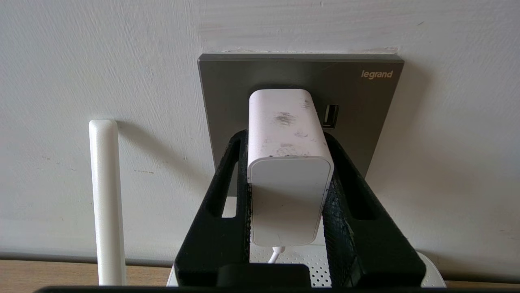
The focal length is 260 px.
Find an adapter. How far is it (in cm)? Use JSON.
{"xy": [287, 162], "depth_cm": 9.0}
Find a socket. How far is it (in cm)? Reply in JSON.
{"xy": [300, 77], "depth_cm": 11.7}
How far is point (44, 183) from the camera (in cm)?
19.2
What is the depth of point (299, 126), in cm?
10.0
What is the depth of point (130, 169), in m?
0.176
